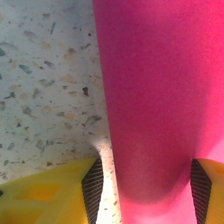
Should the jaws be shifted right to match up with the paper at (189,63)? (Y/N) Y.
